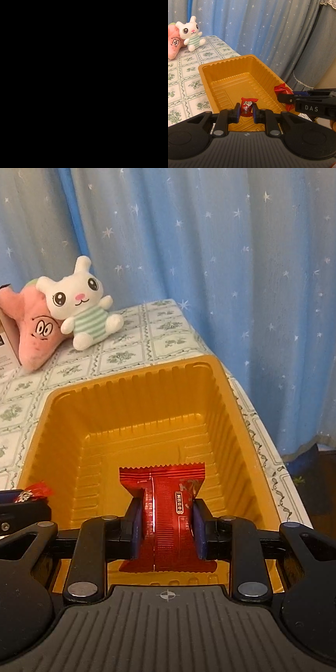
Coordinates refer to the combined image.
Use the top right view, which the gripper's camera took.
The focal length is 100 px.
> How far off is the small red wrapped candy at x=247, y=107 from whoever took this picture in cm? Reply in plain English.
Somewhere near 14.3 cm.
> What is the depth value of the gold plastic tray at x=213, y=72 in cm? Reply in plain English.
Roughly 29.7 cm from the viewpoint.
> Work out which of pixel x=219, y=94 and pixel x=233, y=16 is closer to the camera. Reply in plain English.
Closer: pixel x=219, y=94
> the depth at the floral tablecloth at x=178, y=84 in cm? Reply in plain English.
I'd estimate 26.8 cm.
